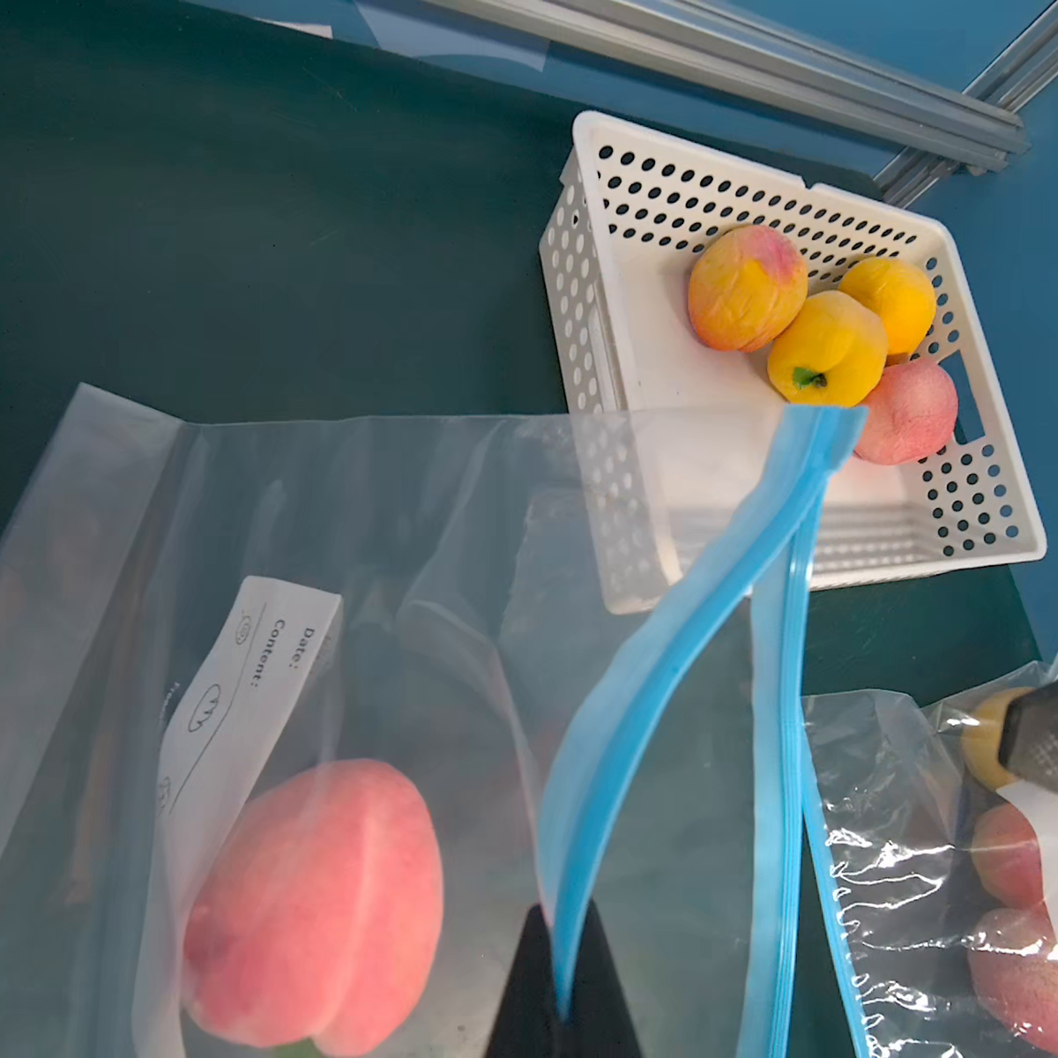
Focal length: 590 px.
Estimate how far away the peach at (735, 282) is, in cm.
38.1
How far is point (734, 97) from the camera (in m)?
0.46
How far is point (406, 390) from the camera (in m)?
0.32
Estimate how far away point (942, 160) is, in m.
0.54
